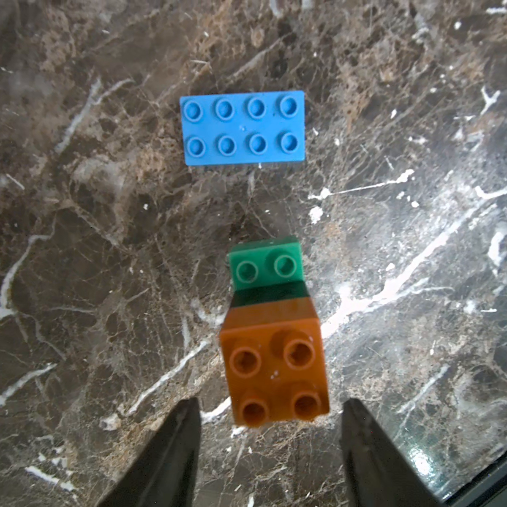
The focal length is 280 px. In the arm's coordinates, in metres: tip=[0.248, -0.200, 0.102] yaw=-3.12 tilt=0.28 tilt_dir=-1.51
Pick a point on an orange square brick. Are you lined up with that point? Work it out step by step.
Orange square brick: pixel (270, 339)
Going straight down, the gripper lands at: (268, 414)
Error right in the picture ~ 0.001 m
Error up in the picture ~ 0.028 m
Picture right, in the arm's axes = (cos(yaw), sin(yaw)) = (cos(-3.12), sin(-3.12)) = (-1.000, -0.022)
Picture up, in the arm's axes = (-sin(yaw), cos(yaw)) = (0.022, -1.000)
Move = error right * picture right + error up * picture up = 0.001 * (-1.000, -0.022) + 0.028 * (0.022, -1.000) = (0.000, -0.028) m
Target = tip + move = (0.248, -0.200) + (0.000, -0.028) = (0.248, -0.228) m
Distance to move = sqrt(0.000**2 + (-0.028)**2) = 0.028 m
Lined up (within 0.02 m)? 0.028 >= 0.02, so no
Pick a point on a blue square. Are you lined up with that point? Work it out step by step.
Blue square: pixel (236, 127)
Going straight down, the gripper lands at: (268, 414)
Error right in the picture ~ -0.017 m
Error up in the picture ~ 0.100 m
Picture right, in the arm's axes = (cos(yaw), sin(yaw)) = (cos(-3.12), sin(-3.12)) = (-1.000, -0.022)
Picture up, in the arm's axes = (-sin(yaw), cos(yaw)) = (0.022, -1.000)
Move = error right * picture right + error up * picture up = -0.017 * (-1.000, -0.022) + 0.100 * (0.022, -1.000) = (0.019, -0.100) m
Target = tip + move = (0.248, -0.200) + (0.019, -0.100) = (0.267, -0.300) m
Distance to move = sqrt(0.019**2 + (-0.100)**2) = 0.102 m
Lined up (within 0.02 m)? 0.102 >= 0.02, so no
